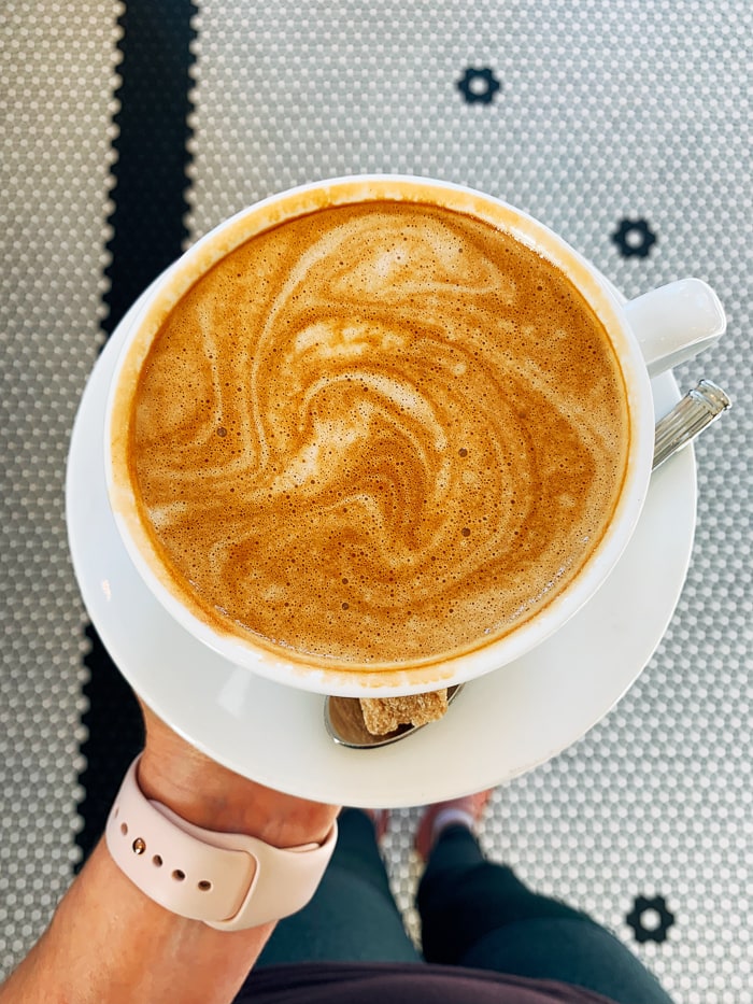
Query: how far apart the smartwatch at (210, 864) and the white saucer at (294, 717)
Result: ~4.9 centimetres
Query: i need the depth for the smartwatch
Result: ~32.8 centimetres
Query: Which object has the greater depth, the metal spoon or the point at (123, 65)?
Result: the point at (123, 65)
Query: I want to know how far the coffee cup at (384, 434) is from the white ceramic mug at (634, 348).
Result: ~5.9 centimetres
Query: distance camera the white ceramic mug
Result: ~28.4 centimetres
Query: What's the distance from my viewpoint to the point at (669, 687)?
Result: ~41.5 centimetres
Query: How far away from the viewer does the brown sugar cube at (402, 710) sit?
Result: ~30.1 centimetres
